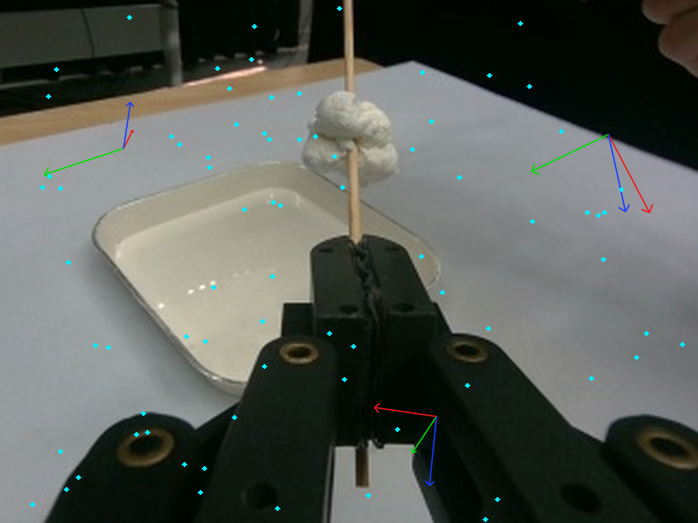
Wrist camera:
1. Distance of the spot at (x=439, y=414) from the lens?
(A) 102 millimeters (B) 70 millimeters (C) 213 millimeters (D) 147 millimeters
(B) 70 millimeters
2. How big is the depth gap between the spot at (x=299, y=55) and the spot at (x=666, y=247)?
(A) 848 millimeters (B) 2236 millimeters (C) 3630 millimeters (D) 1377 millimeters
(B) 2236 millimeters
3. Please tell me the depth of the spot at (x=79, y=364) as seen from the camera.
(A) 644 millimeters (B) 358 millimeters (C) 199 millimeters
(C) 199 millimeters
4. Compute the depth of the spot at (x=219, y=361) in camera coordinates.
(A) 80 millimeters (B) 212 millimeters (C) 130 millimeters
(B) 212 millimeters
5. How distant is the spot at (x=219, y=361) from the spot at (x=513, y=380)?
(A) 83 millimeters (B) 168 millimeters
(B) 168 millimeters
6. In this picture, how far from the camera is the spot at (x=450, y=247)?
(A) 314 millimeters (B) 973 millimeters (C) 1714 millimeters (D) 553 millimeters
(A) 314 millimeters
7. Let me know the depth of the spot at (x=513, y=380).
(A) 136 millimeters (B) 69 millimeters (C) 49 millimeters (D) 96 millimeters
(B) 69 millimeters
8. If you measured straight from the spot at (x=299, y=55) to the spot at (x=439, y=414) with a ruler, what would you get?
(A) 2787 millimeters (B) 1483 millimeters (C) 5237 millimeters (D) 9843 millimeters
(A) 2787 millimeters
